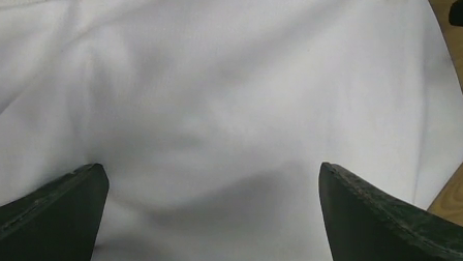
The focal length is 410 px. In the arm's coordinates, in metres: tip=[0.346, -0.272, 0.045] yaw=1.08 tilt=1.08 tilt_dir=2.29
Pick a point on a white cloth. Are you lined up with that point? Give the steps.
White cloth: pixel (273, 47)
Spot straight below the gripper: (210, 172)
Error right in the picture ~ 0.023 m
Error up in the picture ~ 0.048 m
Picture right, in the arm's axes = (cos(yaw), sin(yaw)) = (cos(1.08), sin(1.08)) = (0.471, 0.882)
Picture up, in the arm's axes = (-sin(yaw), cos(yaw)) = (-0.882, 0.471)
Move = error right * picture right + error up * picture up = 0.023 * (0.471, 0.882) + 0.048 * (-0.882, 0.471) = (-0.032, 0.043) m
Target = tip + move = (0.346, -0.272) + (-0.032, 0.043) = (0.314, -0.229) m
Length of the move = sqrt((-0.032)**2 + 0.043**2) = 0.054 m
Lined up (within 0.02 m)? 0.054 >= 0.02, so no
